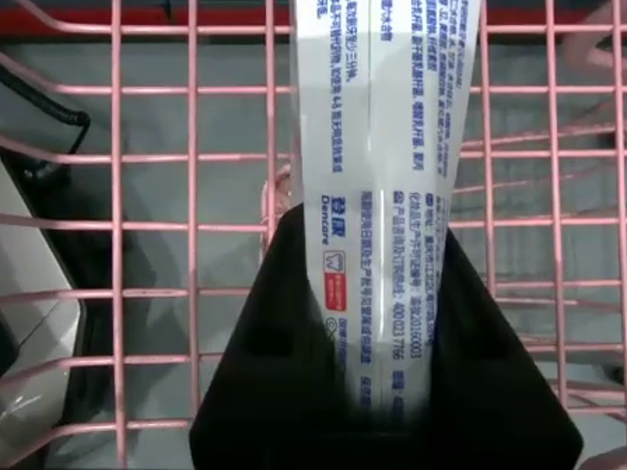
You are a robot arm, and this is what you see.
Question: Am I right that the spot at pixel (x=144, y=383) is closer to the camera than the spot at pixel (x=14, y=164), or not?
Answer: No.

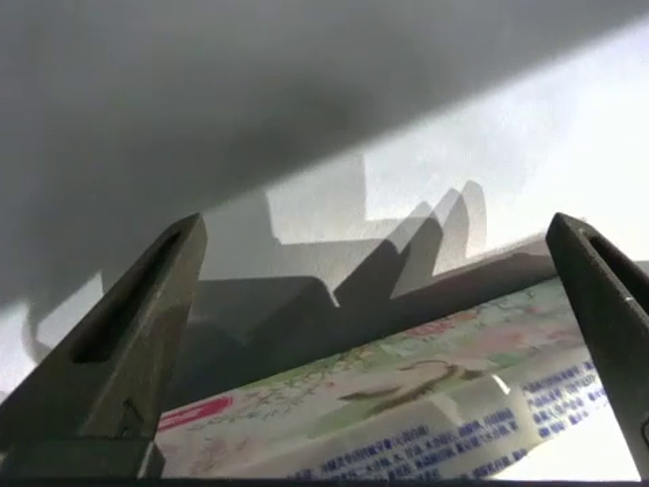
Question: Am I right that the spot at pixel (x=307, y=233) is closer to the camera than the spot at pixel (x=165, y=356), or not?
Answer: No.

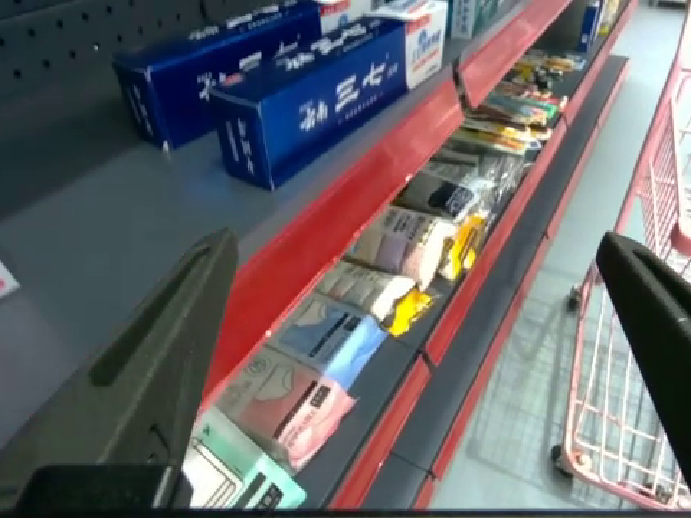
Question: Am I right that the spot at pixel (x=353, y=154) is closer to the camera than the spot at pixel (x=576, y=225), or not?
Answer: Yes.

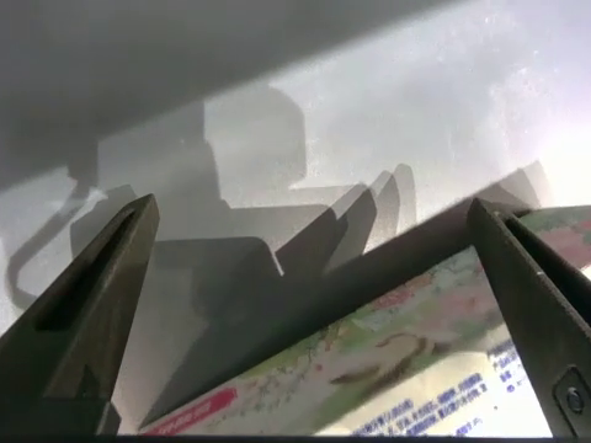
Question: Am I right that the spot at pixel (x=584, y=378) is closer to the camera than the spot at pixel (x=8, y=199), or not?
Answer: Yes.

